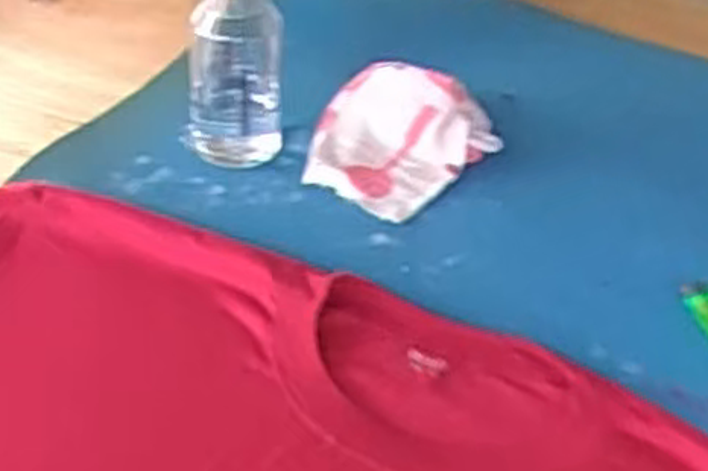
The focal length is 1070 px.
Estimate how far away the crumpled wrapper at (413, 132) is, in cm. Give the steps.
Opposite edges: (306, 184), (448, 75)
Real size: about 13.8 cm
Size in the image = sqrt((448 - 306)^2 + (184 - 75)^2) = 179 px
Distance from the camera = focal length * real size / size in the image = 1070 * 13.8 / 179 = 82.5 cm
